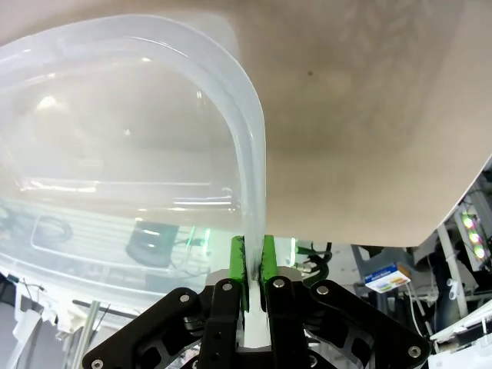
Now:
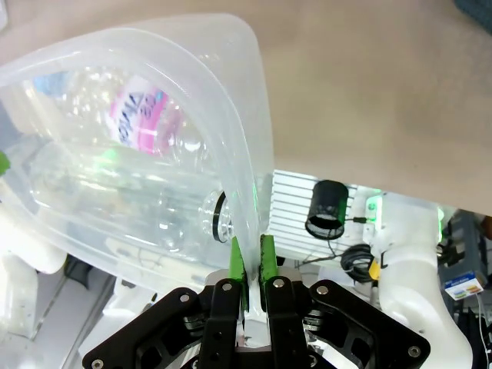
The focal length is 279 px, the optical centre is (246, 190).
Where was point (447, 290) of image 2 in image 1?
[367, 284]
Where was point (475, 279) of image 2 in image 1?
[398, 271]
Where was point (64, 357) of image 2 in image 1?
out of view
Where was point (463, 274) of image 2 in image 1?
[384, 267]
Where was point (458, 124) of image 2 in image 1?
[209, 126]
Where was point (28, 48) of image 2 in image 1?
out of view
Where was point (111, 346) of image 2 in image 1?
on the gripper
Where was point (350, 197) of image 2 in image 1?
hidden
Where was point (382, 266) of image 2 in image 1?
hidden
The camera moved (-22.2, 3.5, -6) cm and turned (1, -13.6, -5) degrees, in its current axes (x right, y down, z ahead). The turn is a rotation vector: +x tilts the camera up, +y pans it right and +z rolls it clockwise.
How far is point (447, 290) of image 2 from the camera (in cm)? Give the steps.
Match in image 1: (367, 284)
Lens distortion: too large to triangulate
Depth by eye ≈ 119.0 cm
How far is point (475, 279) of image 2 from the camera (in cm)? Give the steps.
Match in image 1: (398, 271)
Lens distortion: too large to triangulate
Depth by eye ≈ 106.1 cm
